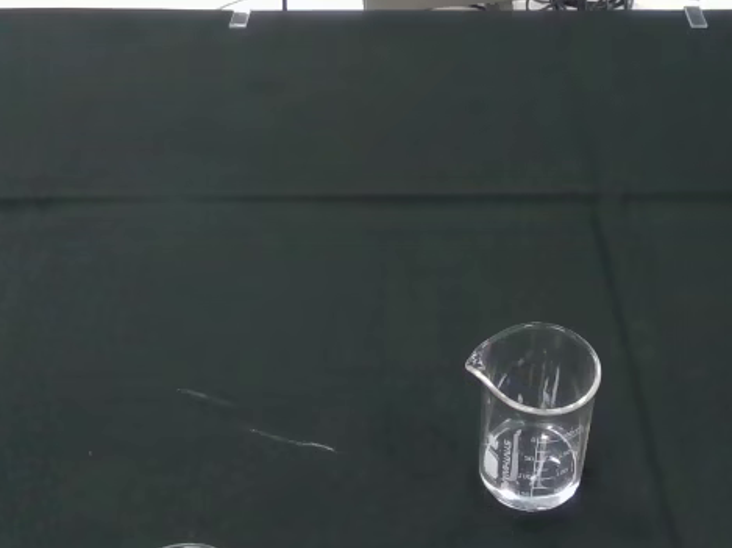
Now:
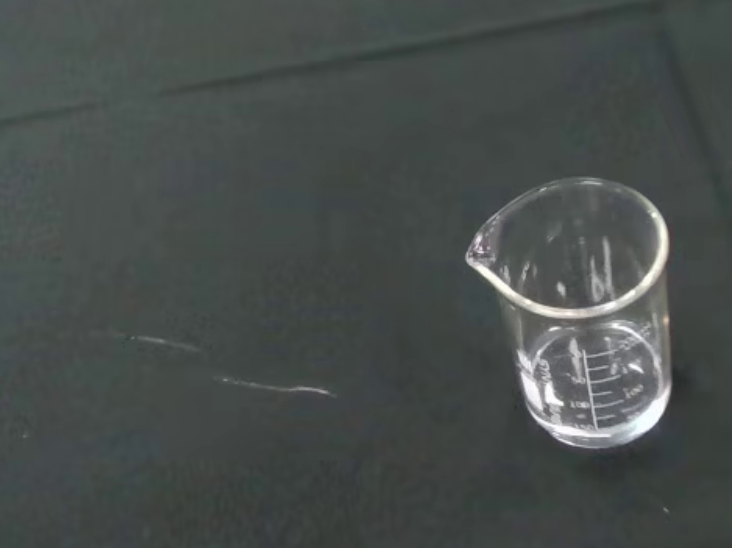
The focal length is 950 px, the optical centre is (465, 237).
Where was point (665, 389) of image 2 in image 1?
[578, 476]
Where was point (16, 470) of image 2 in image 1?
[88, 477]
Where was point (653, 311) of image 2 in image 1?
[580, 421]
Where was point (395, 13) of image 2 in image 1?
[395, 166]
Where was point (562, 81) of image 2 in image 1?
[520, 243]
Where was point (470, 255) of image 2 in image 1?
[469, 363]
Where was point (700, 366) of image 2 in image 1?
[602, 463]
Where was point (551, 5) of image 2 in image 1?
[515, 182]
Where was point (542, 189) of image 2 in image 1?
[524, 326]
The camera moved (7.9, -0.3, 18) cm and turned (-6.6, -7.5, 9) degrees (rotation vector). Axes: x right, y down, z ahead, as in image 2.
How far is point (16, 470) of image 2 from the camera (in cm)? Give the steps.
Match in image 1: (88, 477)
Lens distortion: small
Corrected for the turn = (88, 477) rotated by (6.6, 7.5, -9) degrees = (263, 399)
Shift in x = 263 - 16 = 247 px
Pixels from centre = 263 - 465 = -202 px
Depth = (focal length × move right - pixels from centre × move ahead) / shift = (950 × 7.9 - (-202) × 18) / 247 = (7505 - (-3636)) / 247 = 11141 / 247 = 45.1 cm
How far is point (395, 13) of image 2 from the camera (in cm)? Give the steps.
Match in image 1: (395, 166)
Lens distortion: small
Corrected for the turn = (395, 166) rotated by (6.6, 7.5, -9) degrees = (500, 57)
Shift in x = 500 - 395 = 105 px
Pixels from centre = 500 - 465 = 35 px
Depth = (focal length × move right - pixels from centre × move ahead) / shift = (950 × 7.9 - 35 × 18) / 105 = (7505 - 630) / 105 = 6875 / 105 = 65.5 cm
